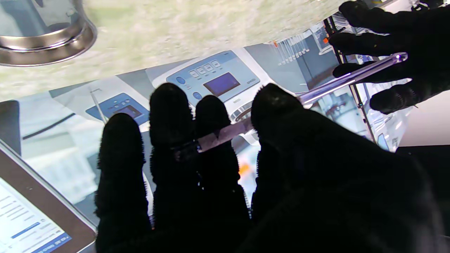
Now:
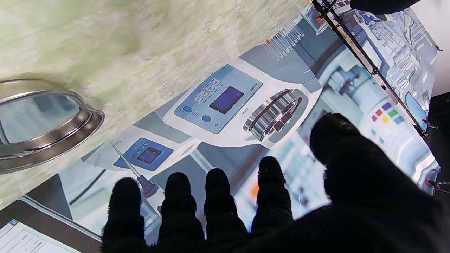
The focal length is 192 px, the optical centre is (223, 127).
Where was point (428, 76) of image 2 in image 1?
[401, 125]
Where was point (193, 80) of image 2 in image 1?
[196, 51]
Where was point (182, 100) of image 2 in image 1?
[177, 70]
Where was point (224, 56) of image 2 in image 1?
[233, 37]
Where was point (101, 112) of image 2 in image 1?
[95, 31]
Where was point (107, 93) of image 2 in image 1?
[107, 14]
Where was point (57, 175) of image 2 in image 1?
[16, 102]
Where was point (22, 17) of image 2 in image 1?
out of view
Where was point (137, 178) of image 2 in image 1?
hidden
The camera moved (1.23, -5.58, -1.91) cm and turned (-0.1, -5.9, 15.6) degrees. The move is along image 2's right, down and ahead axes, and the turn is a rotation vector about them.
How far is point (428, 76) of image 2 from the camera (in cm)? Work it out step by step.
Match in image 1: (401, 125)
Lens distortion: small
Corrected for the turn = (401, 125) rotated by (0.1, 5.9, -15.6) degrees = (433, 68)
Parallax in y = 68 − 76 = -8 px, too small to triangulate
Depth ≈ 168.9 cm
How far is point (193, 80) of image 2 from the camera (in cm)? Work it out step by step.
Match in image 1: (196, 51)
Lens distortion: small
Corrected for the turn = (196, 51) rotated by (0.1, 5.9, -15.6) degrees = (197, 59)
Parallax in y = 59 − 80 = -21 px
Pixels from centre = 59 − 127 = -68 px
Depth = (focal length × move down − pixels from centre × move ahead) ÷ parallax = (192 × (-5.58) − (-68) × (-1.91)) ÷ (-21) = (-1071.36 − 129.88) ÷ (-21) = -1201.24 ÷ (-21) = 57.2 cm
